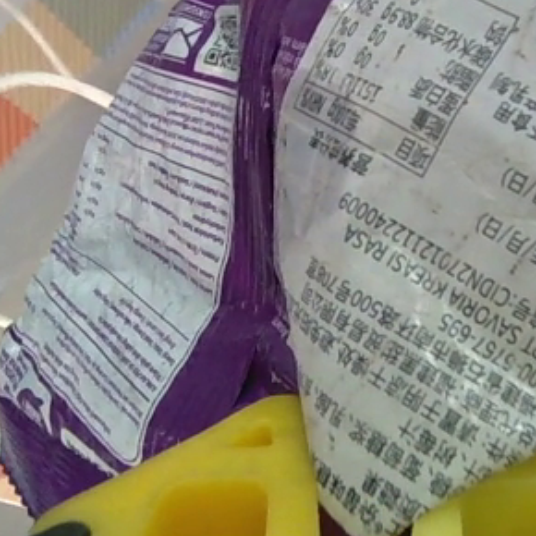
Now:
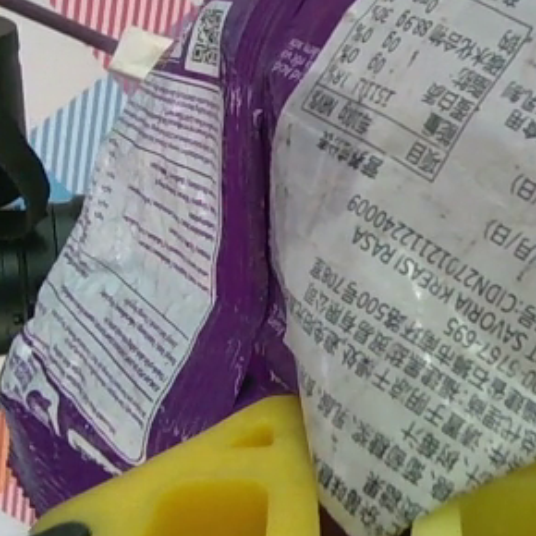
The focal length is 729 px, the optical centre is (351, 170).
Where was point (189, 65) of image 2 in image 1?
moved
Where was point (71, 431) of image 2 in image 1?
moved
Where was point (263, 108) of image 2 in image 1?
moved
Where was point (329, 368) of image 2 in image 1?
moved
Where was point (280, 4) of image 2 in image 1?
moved
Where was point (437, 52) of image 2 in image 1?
moved
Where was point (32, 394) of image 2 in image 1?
moved
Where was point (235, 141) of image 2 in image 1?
moved
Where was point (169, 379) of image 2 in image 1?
moved
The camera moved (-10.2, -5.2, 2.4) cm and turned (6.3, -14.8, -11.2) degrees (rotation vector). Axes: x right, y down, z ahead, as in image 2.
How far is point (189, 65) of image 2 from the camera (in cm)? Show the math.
Match in image 1: it moved, so can't triangulate
Estimated depth ≈ 11.3 cm
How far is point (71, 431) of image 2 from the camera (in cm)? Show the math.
Match in image 1: it moved, so can't triangulate
Estimated depth ≈ 12.1 cm
